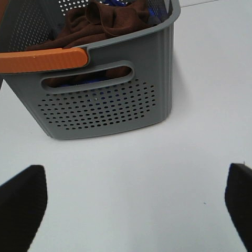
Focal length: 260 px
The dark brown towel at <100, 24> or the orange handle at <27, 58>: which one is nearer the fingertips? the orange handle
What's the straight-line gap from fingertip to the grey perforated basket at <100, 105>? In mm, please. 267 millimetres
